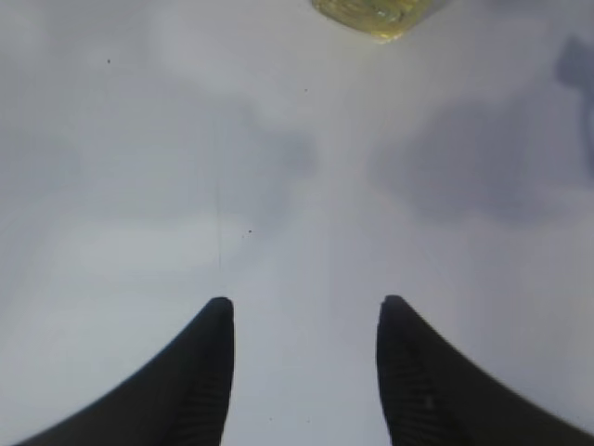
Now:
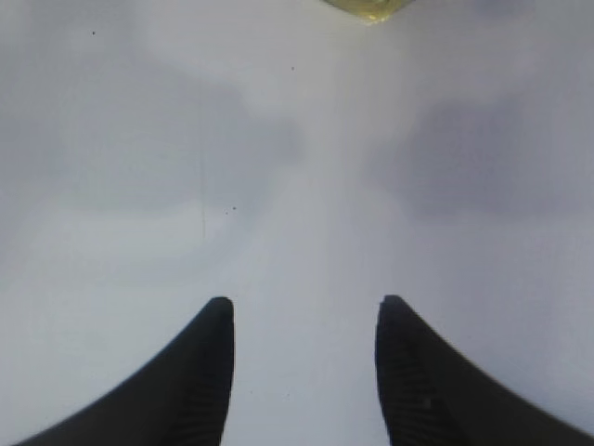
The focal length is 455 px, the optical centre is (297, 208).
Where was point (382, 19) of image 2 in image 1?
[395, 37]
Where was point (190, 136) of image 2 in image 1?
[204, 151]
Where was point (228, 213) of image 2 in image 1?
[240, 227]
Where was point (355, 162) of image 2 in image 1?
[366, 177]
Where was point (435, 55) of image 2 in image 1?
[448, 72]
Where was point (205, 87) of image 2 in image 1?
[219, 104]
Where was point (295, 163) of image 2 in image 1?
[307, 179]
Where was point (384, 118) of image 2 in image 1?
[396, 134]
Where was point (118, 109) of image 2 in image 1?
[134, 125]
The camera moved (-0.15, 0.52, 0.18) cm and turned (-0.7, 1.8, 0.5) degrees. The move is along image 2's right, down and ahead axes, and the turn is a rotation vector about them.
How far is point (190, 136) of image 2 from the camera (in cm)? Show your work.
Match in image 1: (204, 151)
Lens distortion: small
With the camera's turn undone = (204, 151) rotated by (0.7, -1.8, -0.5) degrees = (188, 146)
Parallax in y = 146 - 136 = 10 px
Pixels from centre = 146 - 208 = -62 px
Depth = (focal length * move down - pixels from centre * move ahead) / parallax = (455 * 0.52 - (-62) * 0.18) / 10 = (236.6 - (-11.16)) / 10 = 247.76 / 10 = 24.8 cm
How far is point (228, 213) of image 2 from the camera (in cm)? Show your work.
Match in image 1: (240, 227)
Lens distortion: small
With the camera's turn undone = (240, 227) rotated by (0.7, -1.8, -0.5) degrees = (226, 222)
Parallax in y = 222 - 213 = 9 px, too small to triangulate
Depth: about 24.9 cm
